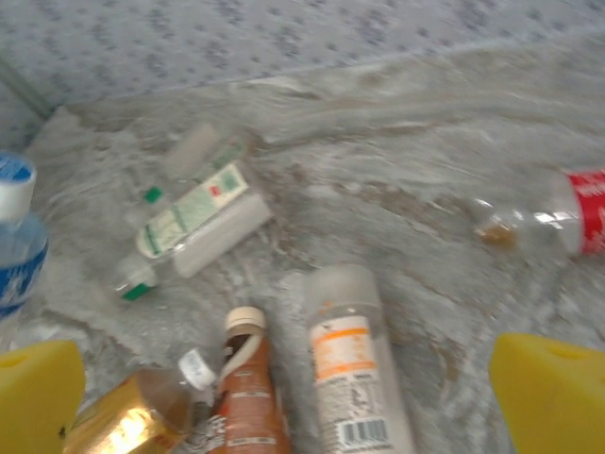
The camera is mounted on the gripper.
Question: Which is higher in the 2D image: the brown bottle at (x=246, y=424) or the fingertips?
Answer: the fingertips

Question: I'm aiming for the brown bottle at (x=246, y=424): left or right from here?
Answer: left

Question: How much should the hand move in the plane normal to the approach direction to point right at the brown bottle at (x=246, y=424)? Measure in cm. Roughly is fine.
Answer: left by 2; down by 18

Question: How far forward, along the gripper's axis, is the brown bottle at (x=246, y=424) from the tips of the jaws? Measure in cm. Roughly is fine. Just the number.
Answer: 11

